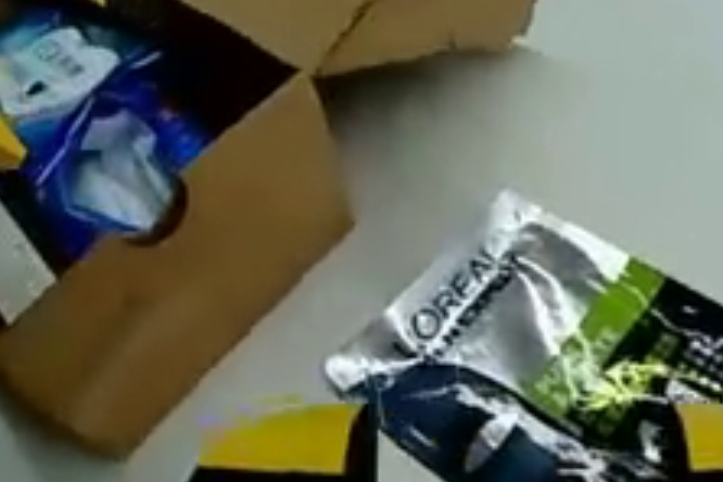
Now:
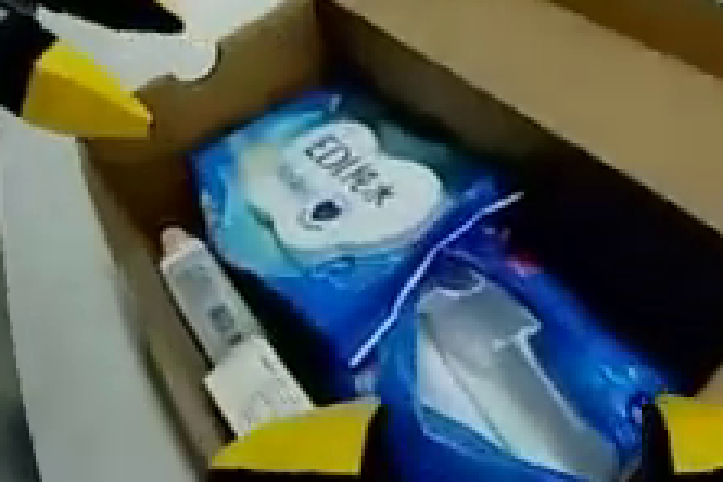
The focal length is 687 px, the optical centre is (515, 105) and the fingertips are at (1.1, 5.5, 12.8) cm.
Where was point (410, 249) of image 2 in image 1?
[82, 101]
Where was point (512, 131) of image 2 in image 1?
[153, 4]
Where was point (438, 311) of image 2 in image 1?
[105, 147]
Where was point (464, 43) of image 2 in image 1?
out of view
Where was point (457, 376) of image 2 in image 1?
[102, 182]
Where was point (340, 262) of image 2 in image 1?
[39, 120]
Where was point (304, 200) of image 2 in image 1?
[23, 84]
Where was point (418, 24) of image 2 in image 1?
out of view
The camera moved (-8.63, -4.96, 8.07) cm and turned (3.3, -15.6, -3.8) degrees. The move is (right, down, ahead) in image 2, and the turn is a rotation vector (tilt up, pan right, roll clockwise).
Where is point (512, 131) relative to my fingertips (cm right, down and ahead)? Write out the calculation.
Same point in image 1: (153, 4)
Lens distortion: too large to triangulate
Estimated depth ≈ 25.6 cm
Right of the camera = (x − centre x) × depth ÷ focal length = (512 − 515) × 25.6 ÷ 687 = -0.1 cm
Down from the camera = (y − centre y) × depth ÷ focal length = (131 − 105) × 25.6 ÷ 687 = 1.0 cm
From the fingertips = (right, down, depth) − fingertips = (-0.1, 1.0, 25.6) − (1.1, 5.5, 12.8) = (-1.2, -4.5, 12.8) cm
Would the fingertips close on that exact spot? no
